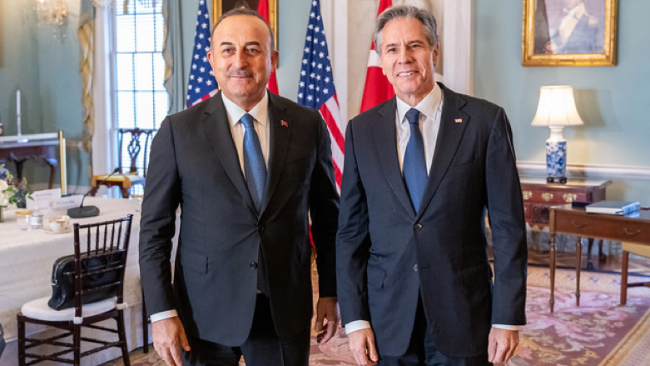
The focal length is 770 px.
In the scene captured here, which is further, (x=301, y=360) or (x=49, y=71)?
(x=49, y=71)

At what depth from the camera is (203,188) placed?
2258 millimetres

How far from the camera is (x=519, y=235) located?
2.10m

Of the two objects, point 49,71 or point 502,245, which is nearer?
point 502,245

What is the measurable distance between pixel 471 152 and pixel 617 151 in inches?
226

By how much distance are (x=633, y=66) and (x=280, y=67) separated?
12.7 feet

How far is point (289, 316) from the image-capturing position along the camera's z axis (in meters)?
2.29

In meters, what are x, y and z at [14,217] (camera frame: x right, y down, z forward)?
(-2.16, 0.24, 5.38)

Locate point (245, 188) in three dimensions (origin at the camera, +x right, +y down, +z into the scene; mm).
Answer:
(-230, 17, 2252)

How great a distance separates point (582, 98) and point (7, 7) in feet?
25.3

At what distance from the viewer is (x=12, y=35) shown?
1063cm

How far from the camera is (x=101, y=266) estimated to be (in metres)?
4.32

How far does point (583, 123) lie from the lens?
293 inches

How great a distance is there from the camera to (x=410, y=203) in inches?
83.9

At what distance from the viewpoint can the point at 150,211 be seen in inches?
89.6

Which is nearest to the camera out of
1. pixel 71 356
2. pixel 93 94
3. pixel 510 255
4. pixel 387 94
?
pixel 510 255

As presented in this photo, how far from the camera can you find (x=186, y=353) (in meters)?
2.32

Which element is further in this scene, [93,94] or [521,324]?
[93,94]

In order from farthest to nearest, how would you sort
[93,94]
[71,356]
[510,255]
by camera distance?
[93,94] → [71,356] → [510,255]

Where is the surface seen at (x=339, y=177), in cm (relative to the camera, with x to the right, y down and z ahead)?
(15, -6, 767)

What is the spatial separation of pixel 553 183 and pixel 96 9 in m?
6.28

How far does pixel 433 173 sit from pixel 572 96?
17.7ft

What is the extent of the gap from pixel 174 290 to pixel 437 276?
2.67ft
